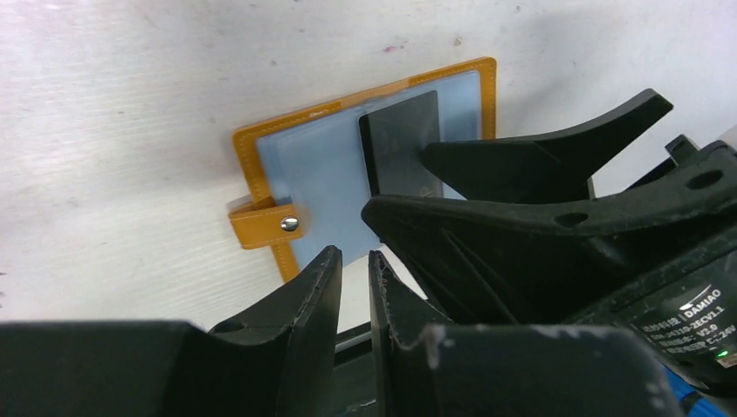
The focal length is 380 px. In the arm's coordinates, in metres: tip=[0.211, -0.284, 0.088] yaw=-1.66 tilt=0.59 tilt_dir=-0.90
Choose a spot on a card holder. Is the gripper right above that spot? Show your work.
Card holder: at (302, 152)
Spot straight below the gripper: (298, 184)
Offset right in the picture ≈ 0.004 m
Offset up in the picture ≈ 0.018 m
Picture right, in the arm's axes = (cos(yaw), sin(yaw)) = (cos(-1.66), sin(-1.66)) = (-0.089, -0.996)
Picture up, in the arm's axes = (-sin(yaw), cos(yaw)) = (0.996, -0.089)
Move = offset right * picture right + offset up * picture up = 0.004 * (-0.089, -0.996) + 0.018 * (0.996, -0.089) = (0.018, -0.006) m
Target = tip + move = (0.211, -0.284) + (0.018, -0.006) = (0.229, -0.290) m
Length of the move = sqrt(0.018^2 + (-0.006)^2) = 0.019 m
Lined up (within 0.02 m)? 0.019 < 0.02, so yes
